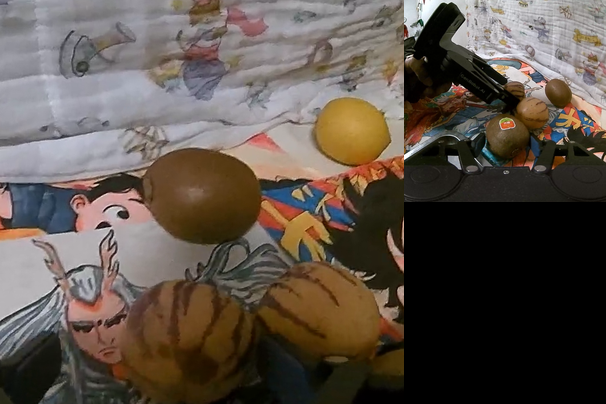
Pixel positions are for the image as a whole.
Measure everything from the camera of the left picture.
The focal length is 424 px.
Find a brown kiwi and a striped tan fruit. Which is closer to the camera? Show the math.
Brown kiwi: at (202, 193), depth ≈ 21.3 cm
Striped tan fruit: at (191, 346), depth ≈ 13.9 cm
Comparison: 13.9 < 21.3
Closer to the camera: striped tan fruit
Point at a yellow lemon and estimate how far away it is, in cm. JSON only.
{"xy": [351, 130], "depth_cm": 29.9}
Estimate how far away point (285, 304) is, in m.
0.16
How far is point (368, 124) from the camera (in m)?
0.30
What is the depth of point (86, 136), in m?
0.25
